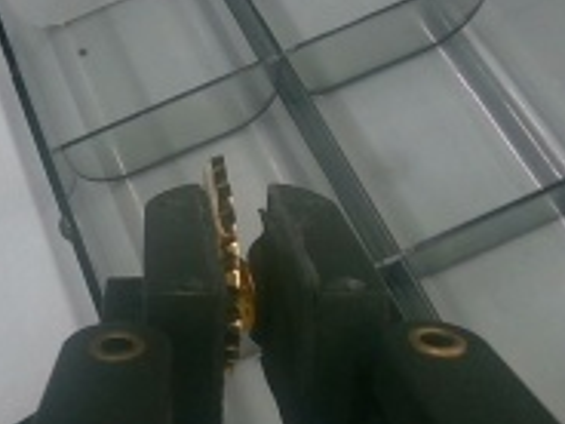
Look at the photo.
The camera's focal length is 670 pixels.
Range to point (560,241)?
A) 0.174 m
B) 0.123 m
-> A
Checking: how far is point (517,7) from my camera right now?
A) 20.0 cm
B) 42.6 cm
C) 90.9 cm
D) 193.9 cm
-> A
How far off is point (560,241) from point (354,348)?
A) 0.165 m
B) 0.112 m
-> B
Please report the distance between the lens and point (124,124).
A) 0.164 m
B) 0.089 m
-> A
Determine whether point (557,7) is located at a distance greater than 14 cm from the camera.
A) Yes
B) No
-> A
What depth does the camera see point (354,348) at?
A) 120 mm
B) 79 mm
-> B
